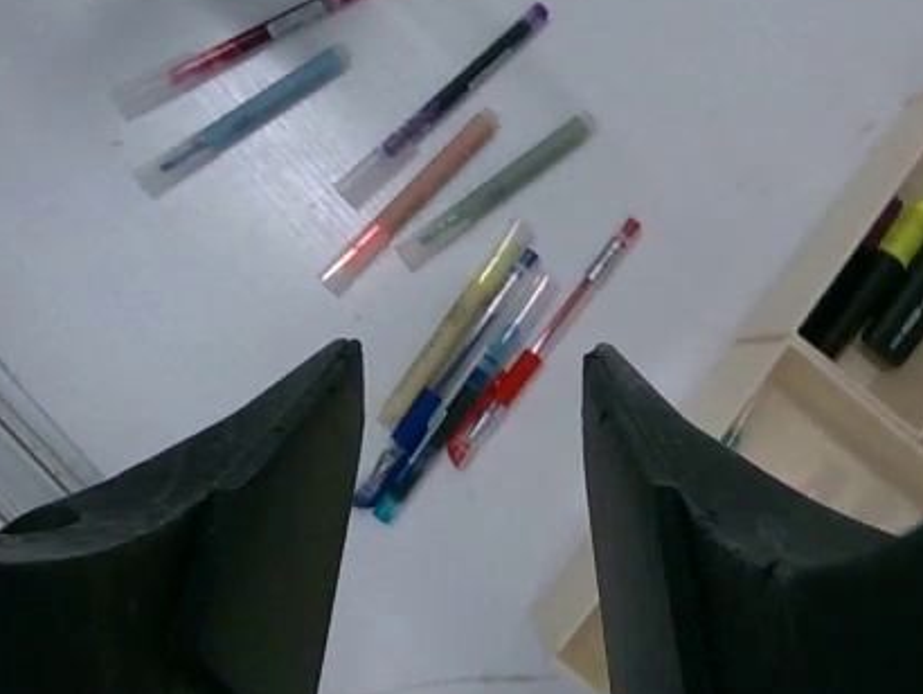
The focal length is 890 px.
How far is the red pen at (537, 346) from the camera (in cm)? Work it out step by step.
Real size ≈ 14.8 cm
Edge pixels: (452, 459), (634, 219)
Size in pixels = sqrt((634 - 452)^2 + (459 - 219)^2) = 301 px
Distance from the camera = focal length * real size / size in pixels = 890 * 14.8 / 301 = 43.8 cm
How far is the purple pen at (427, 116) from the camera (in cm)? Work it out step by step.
Real size ≈ 14.0 cm
Edge pixels: (345, 199), (539, 5)
Size in pixels = sqrt((539 - 345)^2 + (199 - 5)^2) = 274 px
Distance from the camera = focal length * real size / size in pixels = 890 * 14.0 / 274 = 45.5 cm
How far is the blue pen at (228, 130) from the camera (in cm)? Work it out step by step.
Real size ≈ 12.0 cm
Edge pixels: (142, 186), (348, 53)
Size in pixels = sqrt((348 - 142)^2 + (186 - 53)^2) = 245 px
Distance from the camera = focal length * real size / size in pixels = 890 * 12.0 / 245 = 43.6 cm
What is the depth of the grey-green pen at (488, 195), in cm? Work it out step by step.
Real size ≈ 11.8 cm
Edge pixels: (403, 260), (590, 119)
Size in pixels = sqrt((590 - 403)^2 + (260 - 119)^2) = 234 px
Distance from the camera = focal length * real size / size in pixels = 890 * 11.8 / 234 = 44.9 cm
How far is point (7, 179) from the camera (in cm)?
42.4
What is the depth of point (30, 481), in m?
0.410
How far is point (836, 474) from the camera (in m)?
0.438
